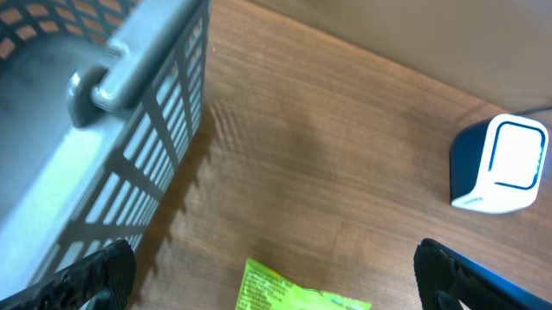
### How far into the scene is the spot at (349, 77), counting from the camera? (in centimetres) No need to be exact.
45 centimetres

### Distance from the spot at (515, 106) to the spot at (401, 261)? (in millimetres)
345 millimetres

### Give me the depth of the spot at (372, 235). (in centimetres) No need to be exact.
38 centimetres

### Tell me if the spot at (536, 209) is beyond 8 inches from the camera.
yes

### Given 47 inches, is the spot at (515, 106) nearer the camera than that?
yes

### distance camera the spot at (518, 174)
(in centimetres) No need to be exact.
36 centimetres

